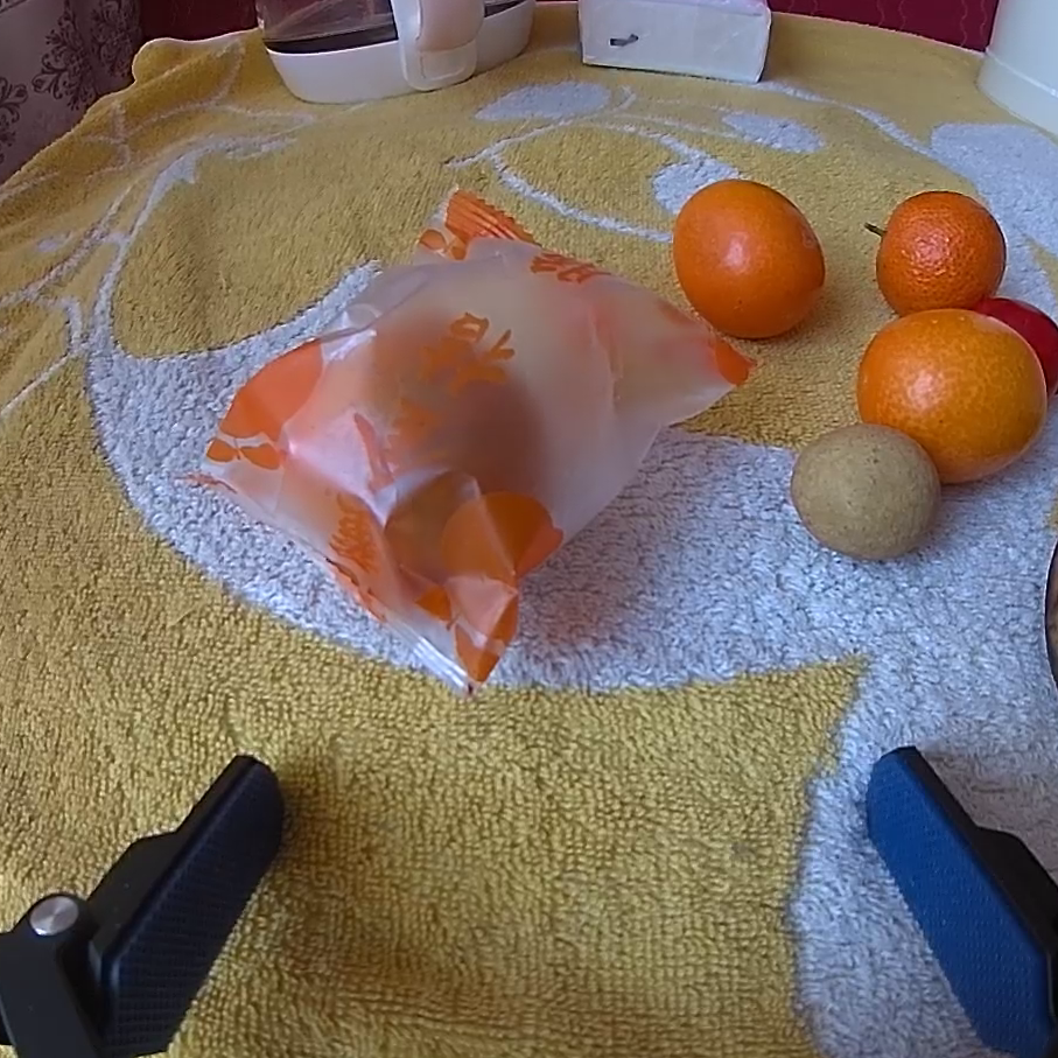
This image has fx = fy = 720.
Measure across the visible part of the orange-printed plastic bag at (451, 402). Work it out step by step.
True size ≈ 5.3 cm
Edges: (346, 311), (591, 522)
Size in pixels = √((591 − 346)² + (522 − 311)²) = 323 px
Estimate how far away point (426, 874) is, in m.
0.100
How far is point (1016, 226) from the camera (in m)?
0.211
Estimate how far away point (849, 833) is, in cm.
10.2
